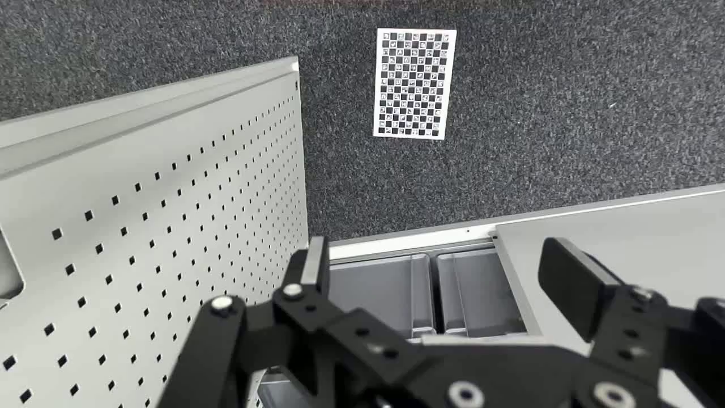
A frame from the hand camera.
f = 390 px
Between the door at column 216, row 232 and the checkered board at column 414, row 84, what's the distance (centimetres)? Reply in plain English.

The distance of the door at column 216, row 232 from the checkered board at column 414, row 84 is about 73.1 centimetres.

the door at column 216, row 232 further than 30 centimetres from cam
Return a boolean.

True

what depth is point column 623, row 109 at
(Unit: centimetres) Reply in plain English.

The range from the camera to point column 623, row 109 is 107.6 centimetres.

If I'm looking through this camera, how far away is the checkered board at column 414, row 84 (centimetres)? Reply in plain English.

The estimated depth of the checkered board at column 414, row 84 from the camera is 111.9 centimetres.

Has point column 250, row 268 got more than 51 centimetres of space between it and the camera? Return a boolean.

True

